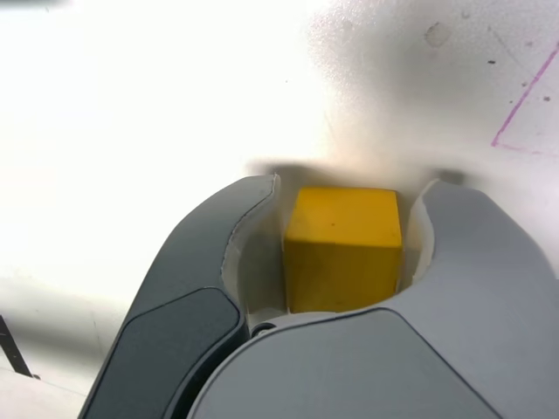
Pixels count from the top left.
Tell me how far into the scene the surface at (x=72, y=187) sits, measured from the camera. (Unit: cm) 18.5 centimetres.
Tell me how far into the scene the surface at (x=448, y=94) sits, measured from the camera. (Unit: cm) 11.9 centimetres.
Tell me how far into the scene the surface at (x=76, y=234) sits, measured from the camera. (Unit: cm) 20.6 centimetres.
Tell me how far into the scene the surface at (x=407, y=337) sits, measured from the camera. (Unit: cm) 5.6 centimetres.
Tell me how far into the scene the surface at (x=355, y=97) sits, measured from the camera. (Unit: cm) 12.7 centimetres.
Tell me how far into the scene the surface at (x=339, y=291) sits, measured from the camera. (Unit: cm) 12.3 centimetres.
